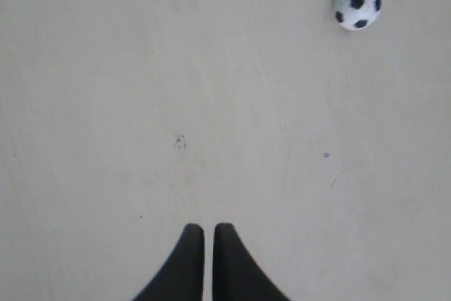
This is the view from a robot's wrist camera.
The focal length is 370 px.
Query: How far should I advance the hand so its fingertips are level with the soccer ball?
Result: 23.4cm
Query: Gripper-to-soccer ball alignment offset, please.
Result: 12.7cm to the right, 7.6cm up
